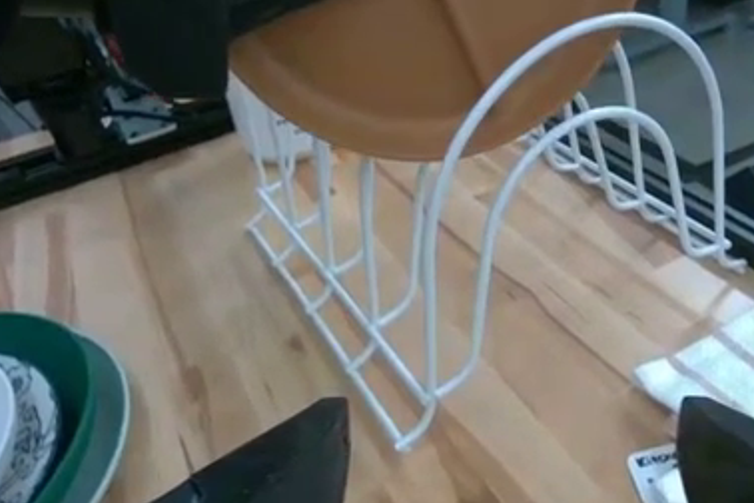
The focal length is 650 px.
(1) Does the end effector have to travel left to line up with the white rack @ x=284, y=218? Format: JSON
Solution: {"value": true}
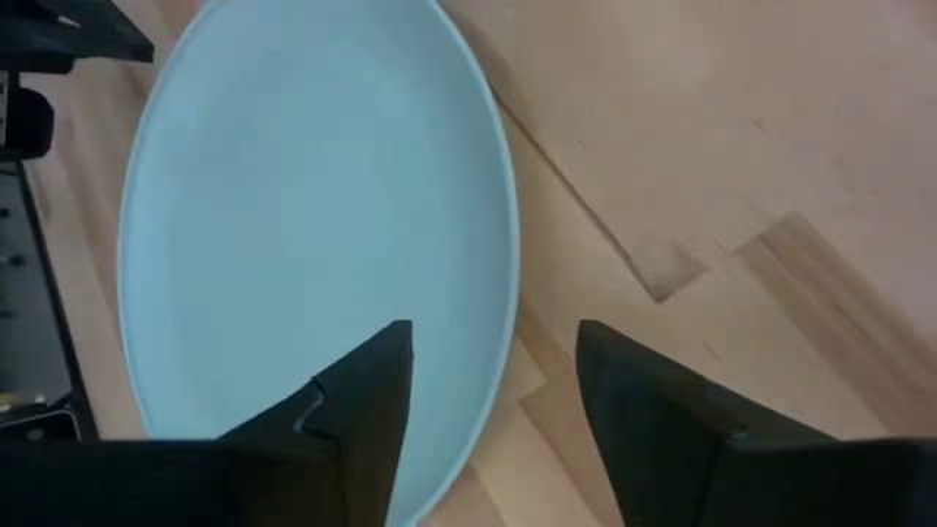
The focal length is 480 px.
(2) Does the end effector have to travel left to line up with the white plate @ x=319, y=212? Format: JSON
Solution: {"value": true}
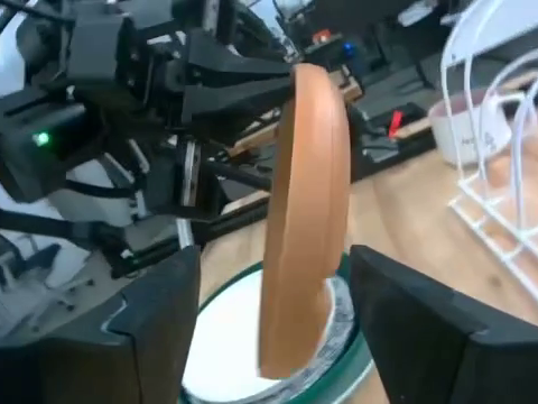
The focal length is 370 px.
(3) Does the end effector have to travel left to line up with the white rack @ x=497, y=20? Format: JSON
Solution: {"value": false}
